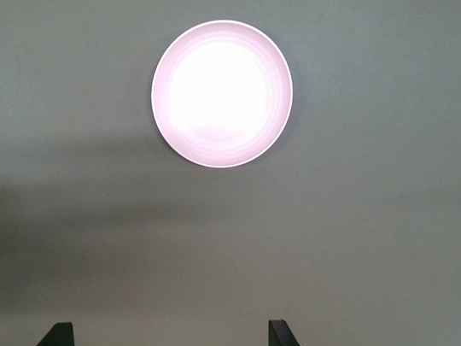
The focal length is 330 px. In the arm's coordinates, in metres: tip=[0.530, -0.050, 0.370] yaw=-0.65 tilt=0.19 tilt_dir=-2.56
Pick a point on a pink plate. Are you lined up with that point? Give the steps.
Pink plate: pixel (222, 85)
Where the gripper would land: (198, 175)
Error right in the picture ≈ 0.036 m
Error up in the picture ≈ 0.131 m
Picture right, in the arm's axes = (cos(yaw), sin(yaw)) = (cos(-0.65), sin(-0.65)) = (0.796, -0.605)
Picture up, in the arm's axes = (-sin(yaw), cos(yaw)) = (0.605, 0.796)
Move = error right × picture right + error up × picture up = 0.036 × (0.796, -0.605) + 0.131 × (0.605, 0.796) = (0.108, 0.082) m
Goal = tip + move = (0.530, -0.050) + (0.108, 0.082) = (0.638, 0.032) m
Distance to move = √(0.108² + 0.082²) = 0.136 m
Lined up (within 0.02 m)? 0.136 ≥ 0.02, so no
